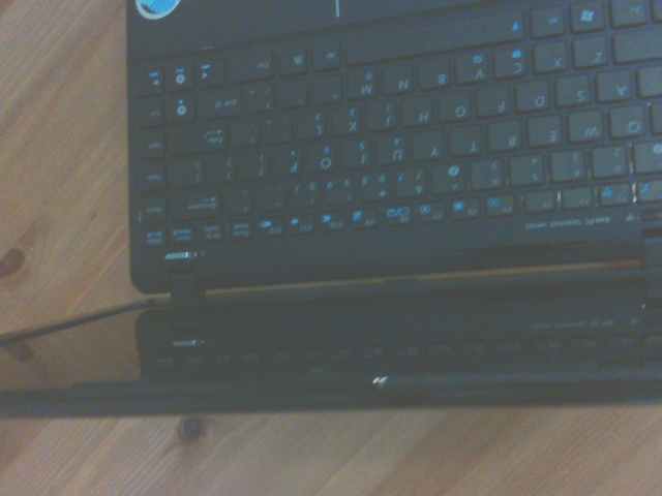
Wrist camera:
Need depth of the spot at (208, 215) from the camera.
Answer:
333 millimeters
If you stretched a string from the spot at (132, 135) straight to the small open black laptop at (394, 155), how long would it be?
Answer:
146 millimeters
